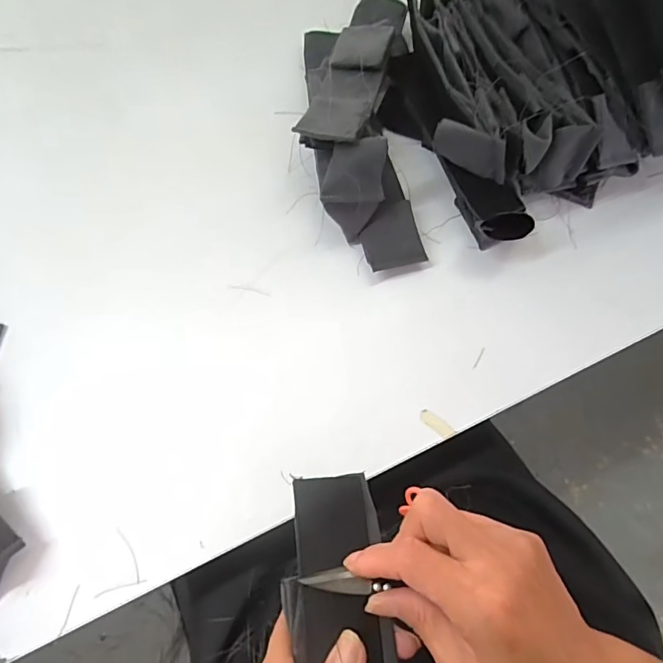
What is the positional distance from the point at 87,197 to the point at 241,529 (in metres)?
0.295

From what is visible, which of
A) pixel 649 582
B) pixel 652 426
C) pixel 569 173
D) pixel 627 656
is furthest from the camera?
pixel 652 426

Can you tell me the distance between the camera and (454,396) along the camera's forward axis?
363 millimetres

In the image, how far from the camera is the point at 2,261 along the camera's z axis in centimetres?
38.4

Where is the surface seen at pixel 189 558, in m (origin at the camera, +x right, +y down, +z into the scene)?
(-0.095, 0.153, 0.332)

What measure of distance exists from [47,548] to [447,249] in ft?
1.191

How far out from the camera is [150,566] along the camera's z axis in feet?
1.080

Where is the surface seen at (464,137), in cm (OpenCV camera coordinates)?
(9.6, -13.9, 35.4)

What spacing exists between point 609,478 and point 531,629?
106.6 centimetres

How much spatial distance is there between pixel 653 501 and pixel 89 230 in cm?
121.5

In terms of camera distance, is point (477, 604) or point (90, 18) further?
point (90, 18)

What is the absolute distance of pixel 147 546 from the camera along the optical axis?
0.333 metres

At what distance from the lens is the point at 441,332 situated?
38.1 cm

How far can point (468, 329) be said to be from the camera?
1.255ft

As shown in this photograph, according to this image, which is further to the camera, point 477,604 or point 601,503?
point 601,503

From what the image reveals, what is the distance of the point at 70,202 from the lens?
1.343 feet

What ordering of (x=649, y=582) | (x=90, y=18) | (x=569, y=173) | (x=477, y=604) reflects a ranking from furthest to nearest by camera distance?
1. (x=649, y=582)
2. (x=90, y=18)
3. (x=569, y=173)
4. (x=477, y=604)

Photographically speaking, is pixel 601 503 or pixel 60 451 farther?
pixel 601 503

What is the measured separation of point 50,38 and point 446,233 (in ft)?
1.314

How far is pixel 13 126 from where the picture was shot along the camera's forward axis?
1.376ft

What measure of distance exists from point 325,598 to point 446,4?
44.7 centimetres

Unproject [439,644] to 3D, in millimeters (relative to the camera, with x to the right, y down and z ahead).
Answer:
(48, 141, 222)

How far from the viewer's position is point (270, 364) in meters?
0.373
